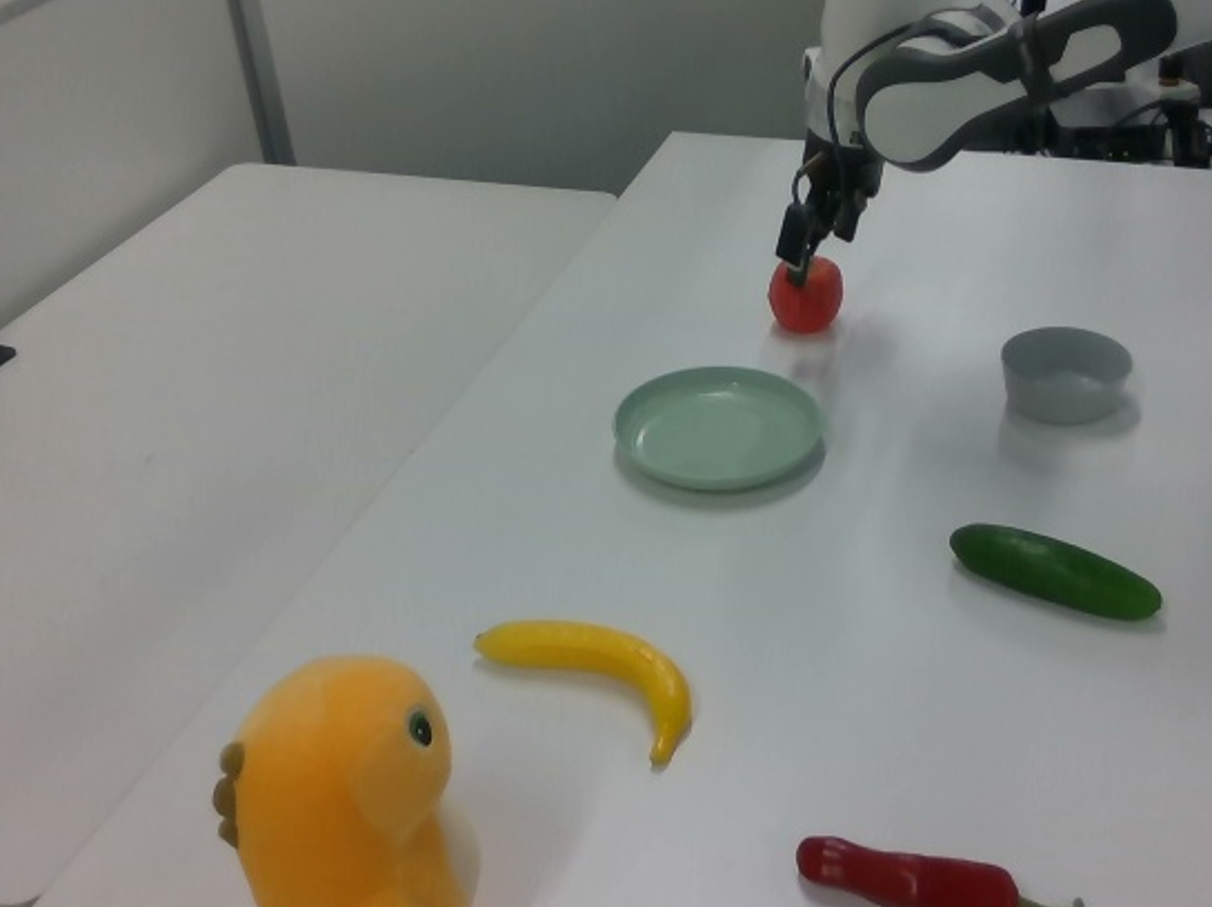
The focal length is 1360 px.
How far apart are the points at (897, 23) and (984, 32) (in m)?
0.075
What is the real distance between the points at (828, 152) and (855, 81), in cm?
8.8
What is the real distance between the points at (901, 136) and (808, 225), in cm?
20.5
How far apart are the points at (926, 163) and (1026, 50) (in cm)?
12.6
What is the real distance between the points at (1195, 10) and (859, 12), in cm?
28.0
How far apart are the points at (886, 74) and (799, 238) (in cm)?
24.0
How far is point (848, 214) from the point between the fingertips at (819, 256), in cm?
5.3
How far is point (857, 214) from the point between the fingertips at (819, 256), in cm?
5.7
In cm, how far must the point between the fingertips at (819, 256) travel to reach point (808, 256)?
7.0
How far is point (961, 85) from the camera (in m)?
1.056
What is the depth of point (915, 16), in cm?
114.6
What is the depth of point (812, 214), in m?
1.289
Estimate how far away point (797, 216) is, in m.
1.298
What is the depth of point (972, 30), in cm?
111.0
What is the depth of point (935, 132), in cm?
108.5
